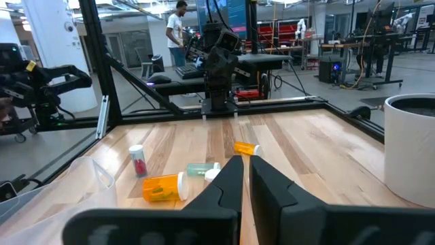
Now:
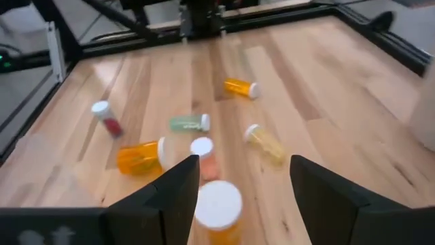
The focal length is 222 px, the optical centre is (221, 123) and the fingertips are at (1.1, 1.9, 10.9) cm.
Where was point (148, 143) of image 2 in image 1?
[170, 175]
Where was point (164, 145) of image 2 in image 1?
[182, 179]
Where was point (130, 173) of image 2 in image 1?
[149, 200]
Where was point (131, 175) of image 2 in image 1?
[150, 202]
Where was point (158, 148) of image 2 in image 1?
[178, 180]
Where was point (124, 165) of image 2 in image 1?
[146, 193]
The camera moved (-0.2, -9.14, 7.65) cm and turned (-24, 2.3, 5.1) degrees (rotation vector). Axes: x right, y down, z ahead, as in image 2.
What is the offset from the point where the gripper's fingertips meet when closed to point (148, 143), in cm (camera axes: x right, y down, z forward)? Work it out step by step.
Match in image 1: (170, 175)
Lens distortion: small
Without the rotation = (170, 175) rotated by (24, -2.3, -5.1) degrees = (162, 86)
Shift in y = 86 - 143 = -57 px
Pixels from centre = 86 - 123 = -37 px
Depth = (focal length * move down - pixels from centre * move ahead) / shift = (222 * (-9.14) - (-37) * 7.65) / (-57) = (-2029.08 - (-283.05)) / (-57) = -1746.03 / (-57) = 30.6 cm
Right of the camera = (x - centre x) * depth / focal length = (148 - 221) * 30.6 / 222 = -10.1 cm
Down from the camera = (y - centre y) * depth / focal length = (143 - 123) * 30.6 / 222 = 2.8 cm
Offset = (right, down, depth) - fingertips = (-10.1, 2.8, 30.6) - (1.1, 1.9, 10.9) = (-11.2, 0.9, 19.7) cm
Between the fingers? no
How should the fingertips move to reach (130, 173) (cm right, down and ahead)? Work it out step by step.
Match in image 1: (149, 200)
Lens distortion: small
Without the rotation = (149, 200) rotated by (24, -2.3, -5.1) degrees = (146, 111)
Shift in y = 111 - 173 = -62 px
Pixels from centre = 111 - 123 = -12 px
Depth = (focal length * move down - pixels from centre * move ahead) / shift = (222 * (-9.14) - (-12) * 7.65) / (-62) = (-2029.08 - (-91.8)) / (-62) = -1937.28 / (-62) = 31.2 cm
Right of the camera ≈ -13.0 cm
Down from the camera ≈ 7.0 cm
Offset = (right, down, depth) - fingertips = (-13.0, 7.0, 31.2) - (1.1, 1.9, 10.9) = (-14.1, 5.1, 20.3) cm
Between the fingers? no
